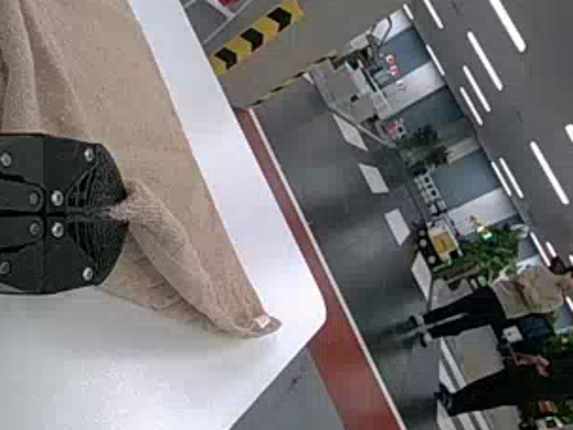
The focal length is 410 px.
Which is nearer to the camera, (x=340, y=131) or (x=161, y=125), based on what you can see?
(x=161, y=125)

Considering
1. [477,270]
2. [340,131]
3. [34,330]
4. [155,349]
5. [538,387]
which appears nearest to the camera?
[34,330]

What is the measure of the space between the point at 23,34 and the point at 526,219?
14.292 metres

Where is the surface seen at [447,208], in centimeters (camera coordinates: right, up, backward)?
(564.1, 23.6, -1466.0)

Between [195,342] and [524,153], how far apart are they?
9850mm

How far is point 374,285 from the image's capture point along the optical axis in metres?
4.169

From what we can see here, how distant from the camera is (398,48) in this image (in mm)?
13704

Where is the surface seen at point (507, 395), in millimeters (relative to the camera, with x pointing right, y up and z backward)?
(2116, -1726, -4017)

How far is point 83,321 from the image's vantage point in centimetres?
25.6

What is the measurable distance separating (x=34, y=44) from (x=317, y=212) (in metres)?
3.379

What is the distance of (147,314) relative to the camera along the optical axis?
305mm

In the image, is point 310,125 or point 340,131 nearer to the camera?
point 310,125

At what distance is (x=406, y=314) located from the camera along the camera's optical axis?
4.826 m

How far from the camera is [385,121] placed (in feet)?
43.921

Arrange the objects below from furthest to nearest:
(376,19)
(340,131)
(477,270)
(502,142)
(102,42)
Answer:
(502,142)
(477,270)
(340,131)
(376,19)
(102,42)

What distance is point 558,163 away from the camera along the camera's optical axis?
268.11 inches

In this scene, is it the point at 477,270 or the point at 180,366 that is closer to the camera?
the point at 180,366

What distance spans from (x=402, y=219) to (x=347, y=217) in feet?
13.306

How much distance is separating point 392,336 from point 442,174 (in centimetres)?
1195.3

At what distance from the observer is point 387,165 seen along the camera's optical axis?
1046.7 cm

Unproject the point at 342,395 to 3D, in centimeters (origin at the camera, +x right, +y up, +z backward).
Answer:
(32.2, -105.4, -241.7)

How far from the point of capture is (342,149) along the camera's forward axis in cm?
606.2

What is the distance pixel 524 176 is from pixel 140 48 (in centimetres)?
1102.5
